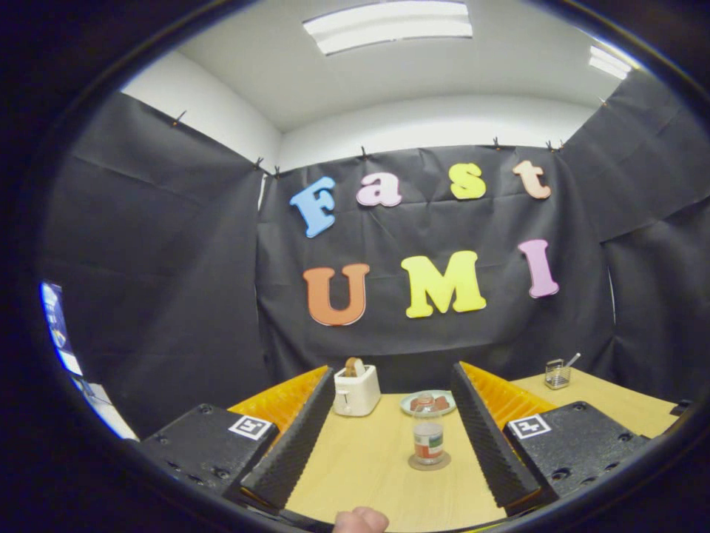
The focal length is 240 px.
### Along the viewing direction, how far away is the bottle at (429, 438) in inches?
13

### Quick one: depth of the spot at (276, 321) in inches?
44

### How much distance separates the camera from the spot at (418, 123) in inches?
60

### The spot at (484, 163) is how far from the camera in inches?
47

